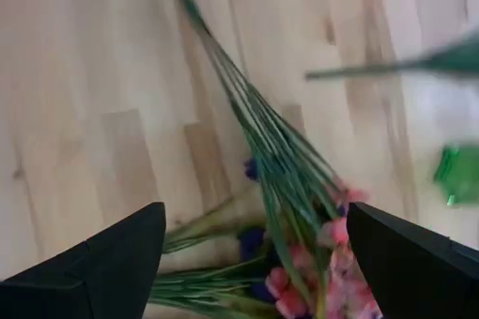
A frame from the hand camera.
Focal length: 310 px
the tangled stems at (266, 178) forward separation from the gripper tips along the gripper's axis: 132mm
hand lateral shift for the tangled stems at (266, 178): 14mm to the right
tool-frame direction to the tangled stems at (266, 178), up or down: down
